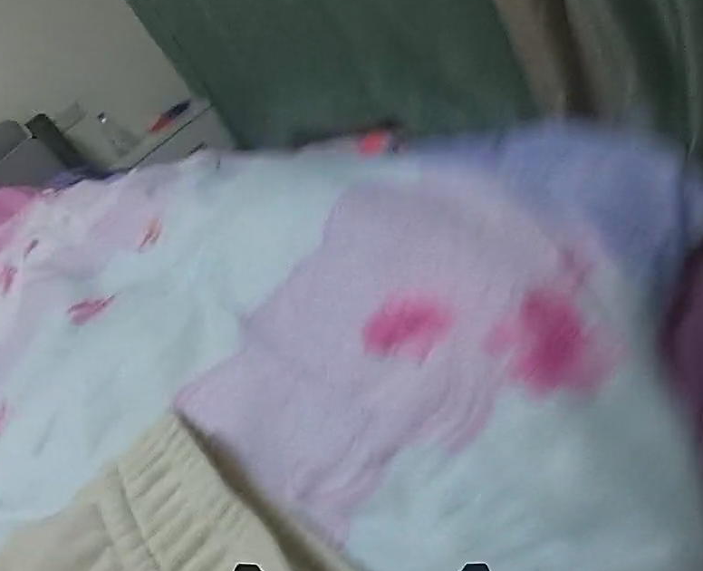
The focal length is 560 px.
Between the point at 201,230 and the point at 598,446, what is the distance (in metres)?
0.282

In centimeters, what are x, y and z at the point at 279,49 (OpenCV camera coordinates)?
(-20.4, -70.4, 153.6)

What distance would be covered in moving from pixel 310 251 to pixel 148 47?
2230 millimetres

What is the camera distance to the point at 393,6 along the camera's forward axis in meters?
1.170

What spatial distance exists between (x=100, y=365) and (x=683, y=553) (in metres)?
0.282

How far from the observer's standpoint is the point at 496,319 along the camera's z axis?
0.180 metres

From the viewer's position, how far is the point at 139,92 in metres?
2.110

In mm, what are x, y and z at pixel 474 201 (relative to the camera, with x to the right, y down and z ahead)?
(50, -36, 228)

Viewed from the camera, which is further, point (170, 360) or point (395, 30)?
point (395, 30)

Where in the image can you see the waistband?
(168, 513)

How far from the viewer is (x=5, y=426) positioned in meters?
0.324

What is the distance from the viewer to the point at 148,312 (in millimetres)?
298

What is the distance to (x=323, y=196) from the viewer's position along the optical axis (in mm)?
292

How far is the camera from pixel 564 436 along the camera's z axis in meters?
0.150

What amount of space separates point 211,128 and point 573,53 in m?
1.484

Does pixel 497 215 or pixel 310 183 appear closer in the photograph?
pixel 497 215

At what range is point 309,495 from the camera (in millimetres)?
166

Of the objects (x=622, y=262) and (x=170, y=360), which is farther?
(x=170, y=360)
